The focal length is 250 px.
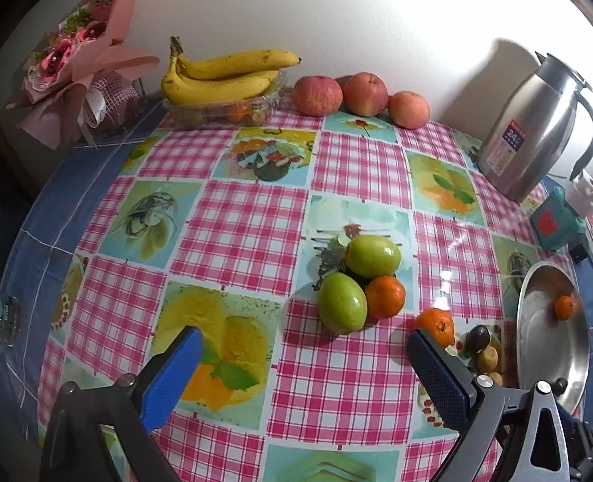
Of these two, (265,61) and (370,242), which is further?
(265,61)

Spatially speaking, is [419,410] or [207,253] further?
[207,253]

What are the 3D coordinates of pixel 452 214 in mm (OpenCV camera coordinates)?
(199, -37, 267)

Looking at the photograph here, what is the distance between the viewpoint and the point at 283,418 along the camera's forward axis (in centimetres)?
15.9

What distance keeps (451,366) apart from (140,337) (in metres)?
0.243

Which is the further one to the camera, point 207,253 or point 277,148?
point 277,148

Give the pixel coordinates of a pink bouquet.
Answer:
[76,62]

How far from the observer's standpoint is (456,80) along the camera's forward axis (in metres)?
0.304

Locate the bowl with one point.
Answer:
(539,326)

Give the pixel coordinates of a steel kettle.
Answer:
[531, 134]

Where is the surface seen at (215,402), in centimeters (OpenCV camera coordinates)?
(-6.9, 13.2, 16.3)

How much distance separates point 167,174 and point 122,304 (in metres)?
0.176

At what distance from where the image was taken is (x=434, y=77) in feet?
1.038

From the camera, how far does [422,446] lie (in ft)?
0.455

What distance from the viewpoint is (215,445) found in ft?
0.465

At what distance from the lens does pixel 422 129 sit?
1.204ft

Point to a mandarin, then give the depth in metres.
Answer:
(384,296), 0.184 metres

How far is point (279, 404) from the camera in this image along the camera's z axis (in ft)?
0.543

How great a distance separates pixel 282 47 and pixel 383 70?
0.584ft

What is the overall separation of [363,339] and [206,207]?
0.211 metres

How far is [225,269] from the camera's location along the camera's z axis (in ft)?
0.739
